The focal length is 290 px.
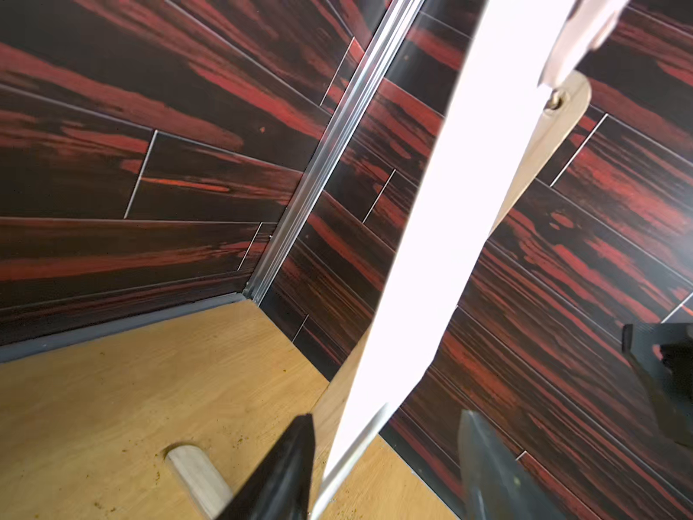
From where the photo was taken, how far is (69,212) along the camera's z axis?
0.323 m

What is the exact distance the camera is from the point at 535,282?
1.348 ft

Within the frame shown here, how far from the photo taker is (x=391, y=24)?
0.458 meters

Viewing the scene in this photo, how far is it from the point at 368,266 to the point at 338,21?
34.6 cm

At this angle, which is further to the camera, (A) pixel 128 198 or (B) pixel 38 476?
(A) pixel 128 198

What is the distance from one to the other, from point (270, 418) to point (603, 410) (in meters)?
0.490

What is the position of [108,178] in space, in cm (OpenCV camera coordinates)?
(-23.7, -7.7, 32.8)

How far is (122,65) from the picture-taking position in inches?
10.92

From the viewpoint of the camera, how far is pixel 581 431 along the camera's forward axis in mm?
400

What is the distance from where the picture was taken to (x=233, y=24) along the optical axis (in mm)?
316

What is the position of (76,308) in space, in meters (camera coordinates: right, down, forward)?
(-0.324, 0.056, 0.399)

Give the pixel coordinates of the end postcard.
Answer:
(428, 233)

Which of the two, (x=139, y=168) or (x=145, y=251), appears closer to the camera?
(x=139, y=168)

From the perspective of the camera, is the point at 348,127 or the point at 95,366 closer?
the point at 95,366

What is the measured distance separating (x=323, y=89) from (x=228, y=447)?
0.486 m

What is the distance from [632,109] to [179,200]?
60.1 cm

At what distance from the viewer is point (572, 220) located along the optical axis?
15.04 inches

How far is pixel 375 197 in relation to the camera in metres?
0.517
